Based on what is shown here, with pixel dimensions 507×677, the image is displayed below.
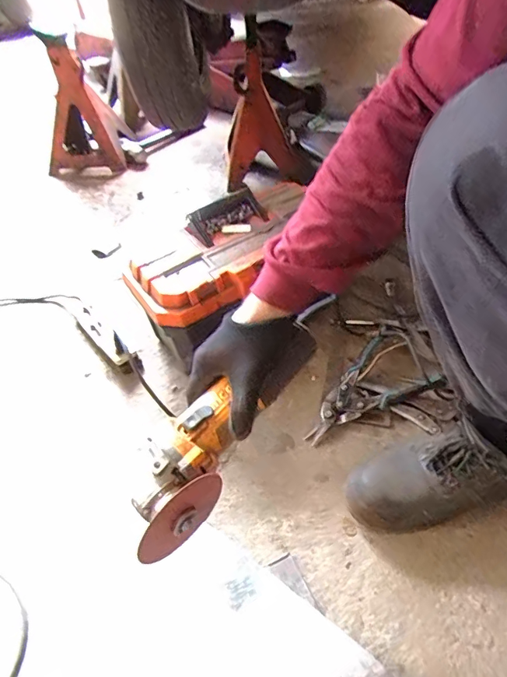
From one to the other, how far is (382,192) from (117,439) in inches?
21.50

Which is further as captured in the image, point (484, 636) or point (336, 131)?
point (336, 131)

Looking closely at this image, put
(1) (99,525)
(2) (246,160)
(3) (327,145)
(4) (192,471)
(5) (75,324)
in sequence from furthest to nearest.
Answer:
1. (3) (327,145)
2. (2) (246,160)
3. (5) (75,324)
4. (1) (99,525)
5. (4) (192,471)

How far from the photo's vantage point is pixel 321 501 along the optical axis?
0.639m

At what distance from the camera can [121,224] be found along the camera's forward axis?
125.7 centimetres

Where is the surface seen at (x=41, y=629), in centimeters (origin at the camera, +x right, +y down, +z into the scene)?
(-26.5, 36.3, 55.5)

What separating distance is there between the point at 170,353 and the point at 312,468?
34.9 centimetres

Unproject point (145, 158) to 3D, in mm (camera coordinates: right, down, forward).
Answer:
(-360, -602, 1486)

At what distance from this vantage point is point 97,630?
1.809 ft

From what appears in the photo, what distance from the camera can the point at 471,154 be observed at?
28.7cm

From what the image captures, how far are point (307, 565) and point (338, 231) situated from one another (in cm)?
43.0

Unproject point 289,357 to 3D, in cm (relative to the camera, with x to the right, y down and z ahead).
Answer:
(3.9, 2.1, 47.9)

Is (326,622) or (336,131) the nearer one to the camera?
(326,622)

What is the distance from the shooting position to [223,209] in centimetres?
77.5

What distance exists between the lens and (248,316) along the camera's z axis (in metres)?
0.464

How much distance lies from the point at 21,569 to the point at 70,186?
1.185 metres

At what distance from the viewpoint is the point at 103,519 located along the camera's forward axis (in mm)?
629

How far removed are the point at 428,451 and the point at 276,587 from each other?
0.264 meters

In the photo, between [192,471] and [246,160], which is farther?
[246,160]

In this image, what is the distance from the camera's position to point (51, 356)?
87.2 cm

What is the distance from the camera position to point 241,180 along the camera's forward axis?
4.092 feet

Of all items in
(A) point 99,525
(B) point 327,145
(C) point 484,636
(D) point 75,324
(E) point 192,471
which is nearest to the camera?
(E) point 192,471

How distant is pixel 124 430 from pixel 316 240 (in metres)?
0.474
